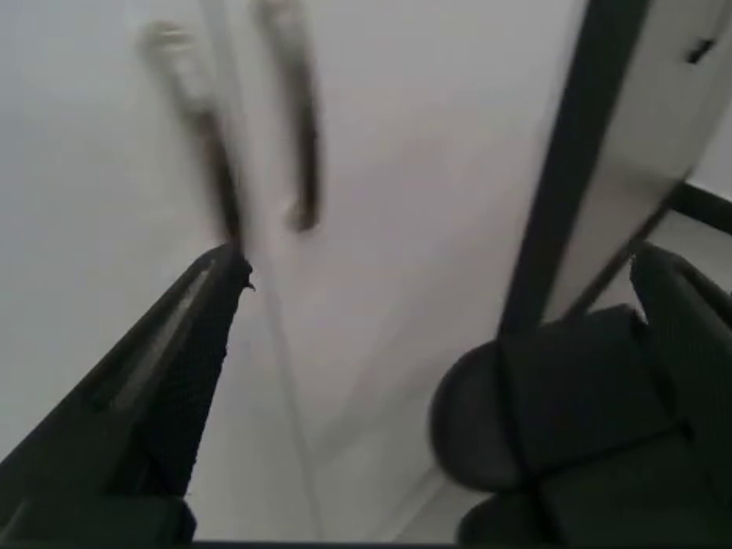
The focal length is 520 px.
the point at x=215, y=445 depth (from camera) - 11.4 inches
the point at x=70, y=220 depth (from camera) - 7.7 inches
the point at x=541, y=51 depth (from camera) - 16.1 inches
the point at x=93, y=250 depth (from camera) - 8.1 inches
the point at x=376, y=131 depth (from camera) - 12.5 inches
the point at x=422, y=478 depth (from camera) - 21.5 inches
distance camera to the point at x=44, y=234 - 7.5 inches
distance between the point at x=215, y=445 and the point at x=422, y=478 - 12.5 inches
